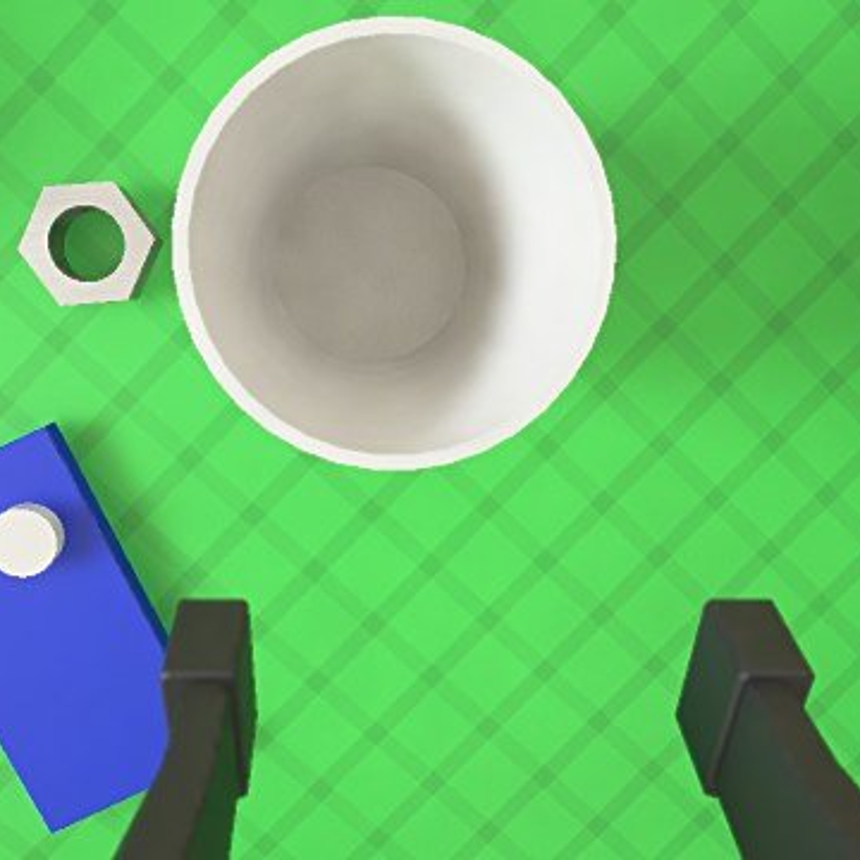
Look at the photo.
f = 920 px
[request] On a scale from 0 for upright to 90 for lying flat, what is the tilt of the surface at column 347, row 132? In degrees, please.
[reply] approx. 9 degrees
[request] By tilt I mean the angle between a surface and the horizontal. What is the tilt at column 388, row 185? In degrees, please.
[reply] approx. 1 degree
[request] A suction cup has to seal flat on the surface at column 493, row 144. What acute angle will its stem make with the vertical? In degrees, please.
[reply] approx. 81 degrees
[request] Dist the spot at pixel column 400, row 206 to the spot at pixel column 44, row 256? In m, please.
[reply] approx. 0.101 meters
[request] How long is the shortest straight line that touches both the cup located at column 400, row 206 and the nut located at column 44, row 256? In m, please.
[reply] approx. 0.027 meters
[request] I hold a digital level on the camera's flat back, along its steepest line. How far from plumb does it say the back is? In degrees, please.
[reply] approx. 79 degrees
